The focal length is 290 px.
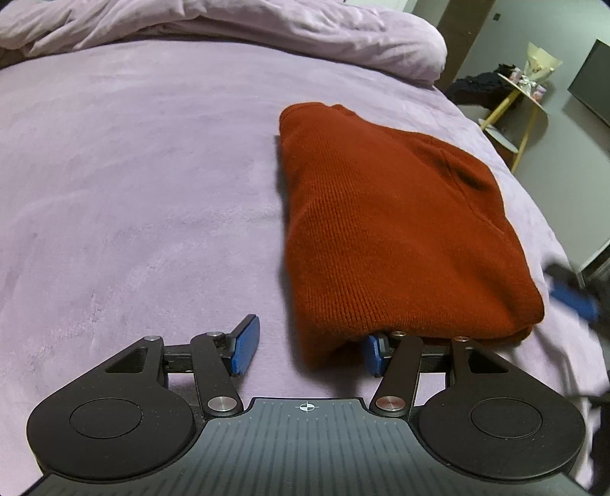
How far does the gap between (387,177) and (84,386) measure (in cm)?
19.6

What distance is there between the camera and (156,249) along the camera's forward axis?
174mm

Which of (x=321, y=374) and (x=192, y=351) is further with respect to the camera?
(x=321, y=374)

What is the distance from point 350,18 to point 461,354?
852 millimetres

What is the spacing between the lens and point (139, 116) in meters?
0.266

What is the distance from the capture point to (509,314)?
15.6 cm

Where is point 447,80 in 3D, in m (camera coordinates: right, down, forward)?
(1.559, -1.875, 2.410)

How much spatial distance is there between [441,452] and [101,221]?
0.763 feet

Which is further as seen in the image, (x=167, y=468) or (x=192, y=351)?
(x=192, y=351)

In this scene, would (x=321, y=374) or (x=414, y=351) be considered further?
(x=321, y=374)

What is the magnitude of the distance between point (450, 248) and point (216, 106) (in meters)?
0.306

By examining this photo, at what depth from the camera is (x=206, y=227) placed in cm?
19.6

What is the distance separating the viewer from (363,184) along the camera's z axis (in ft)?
0.548

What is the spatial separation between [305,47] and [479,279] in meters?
0.668

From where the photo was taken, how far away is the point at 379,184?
0.564ft

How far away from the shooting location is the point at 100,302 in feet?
0.458

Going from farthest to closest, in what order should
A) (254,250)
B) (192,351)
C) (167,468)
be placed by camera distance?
(254,250) > (192,351) > (167,468)

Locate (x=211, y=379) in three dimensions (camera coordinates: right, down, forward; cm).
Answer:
(-2.6, 3.6, 7.1)

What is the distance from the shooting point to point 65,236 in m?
0.156

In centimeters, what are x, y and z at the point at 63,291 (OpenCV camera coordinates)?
(-15.6, 2.5, 13.4)

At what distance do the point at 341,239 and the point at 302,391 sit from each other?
84 mm

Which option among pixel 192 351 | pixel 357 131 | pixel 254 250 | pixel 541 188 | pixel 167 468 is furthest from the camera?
pixel 541 188

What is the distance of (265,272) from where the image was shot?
18.5 centimetres
